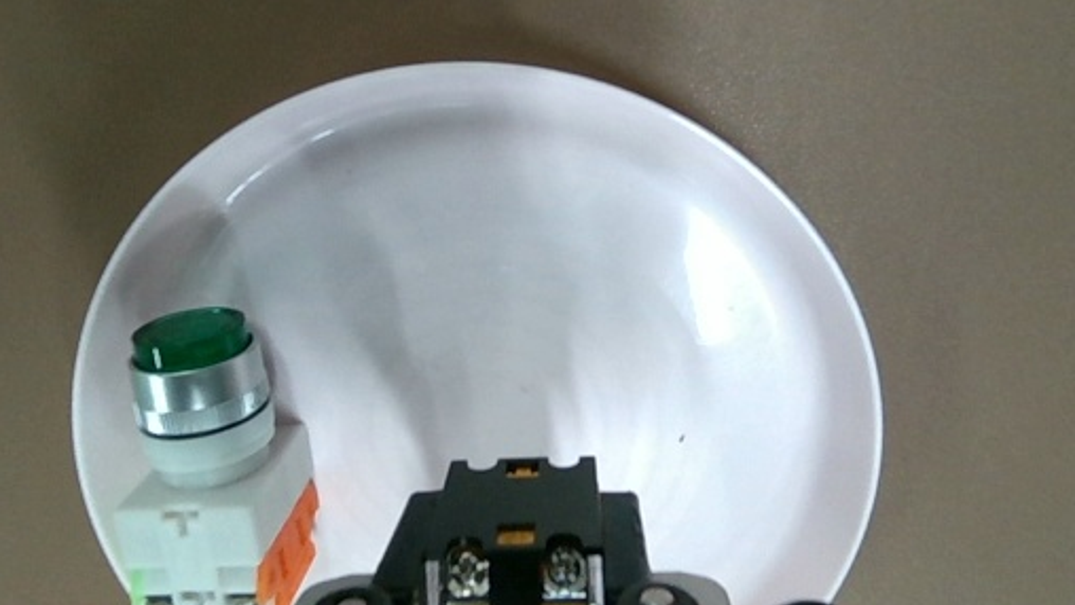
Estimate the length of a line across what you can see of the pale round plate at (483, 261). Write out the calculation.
Physical span ≈ 17.1 cm
Edges: (93, 300), (872, 363)
Span in pixels = √((872 − 93)² + (363 − 300)²) = 782 px
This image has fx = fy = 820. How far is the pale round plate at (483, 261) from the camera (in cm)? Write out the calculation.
Depth = focal length × physical span ÷ span in pixels = 820 × 17.1 ÷ 782 = 17.9 cm
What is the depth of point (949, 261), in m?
0.20
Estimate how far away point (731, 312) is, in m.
0.19
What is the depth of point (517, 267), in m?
0.19
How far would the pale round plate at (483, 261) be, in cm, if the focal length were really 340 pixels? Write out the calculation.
Depth = focal length × physical span ÷ span in pixels = 340 × 17.1 ÷ 782 = 7.4 cm
